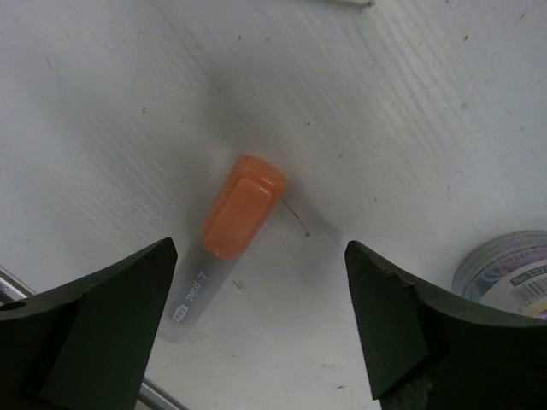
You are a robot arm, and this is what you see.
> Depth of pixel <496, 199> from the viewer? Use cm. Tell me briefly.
Looking through the camera, pixel <496, 199> is about 14.1 cm away.
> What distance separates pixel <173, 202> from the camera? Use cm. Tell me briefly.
The z-distance from the camera to pixel <173, 202> is 15.6 cm.
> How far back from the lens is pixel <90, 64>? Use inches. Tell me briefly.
Along the camera's viewing axis, pixel <90, 64> is 5.1 in out.
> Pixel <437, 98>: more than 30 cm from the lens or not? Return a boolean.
false
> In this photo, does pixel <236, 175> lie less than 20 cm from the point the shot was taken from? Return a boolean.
true
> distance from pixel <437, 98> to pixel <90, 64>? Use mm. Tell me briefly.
A string stretched from pixel <437, 98> to pixel <90, 64> would measure 134 mm.
